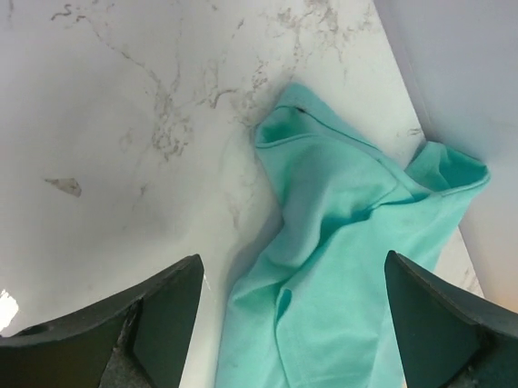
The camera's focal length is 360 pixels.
gap fingertips the cloth at (310, 365) ... 119 millimetres
